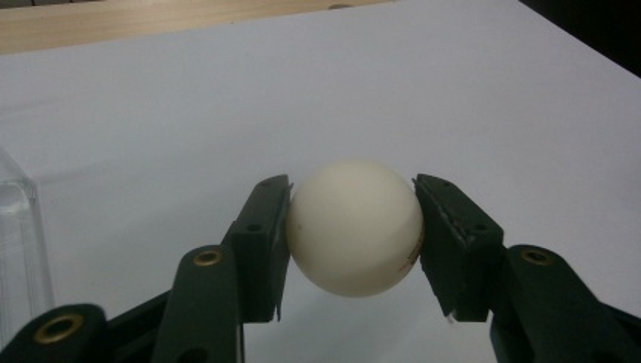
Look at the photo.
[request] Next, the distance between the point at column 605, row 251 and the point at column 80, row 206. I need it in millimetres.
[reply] 326 mm.
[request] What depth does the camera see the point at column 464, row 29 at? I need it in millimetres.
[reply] 371 mm.
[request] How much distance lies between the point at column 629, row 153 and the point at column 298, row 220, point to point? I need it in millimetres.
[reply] 349 mm.
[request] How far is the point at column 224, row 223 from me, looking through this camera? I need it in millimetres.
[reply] 183 mm.
